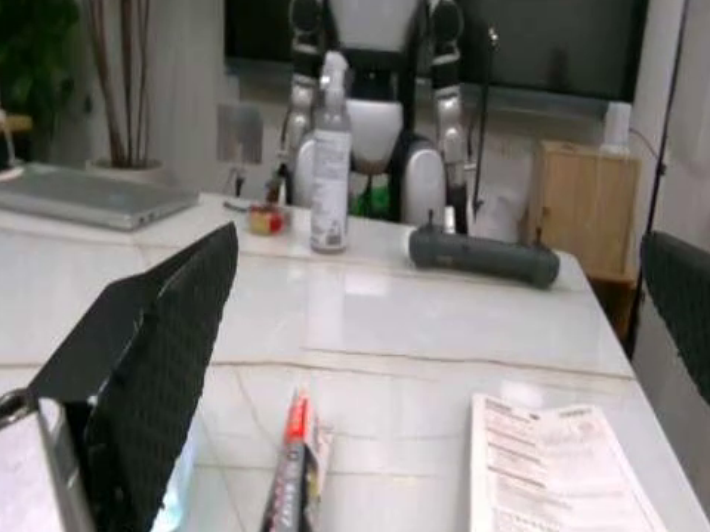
| farther of the surface at (x=225, y=53) and the surface at (x=204, y=516) | the surface at (x=225, y=53) |
| camera depth of the surface at (x=471, y=49) | 6.7 ft |
| range to the surface at (x=571, y=342) | 1.8 ft |
| far object the surface at (x=22, y=22) vs the surface at (x=669, y=76) | the surface at (x=22, y=22) |
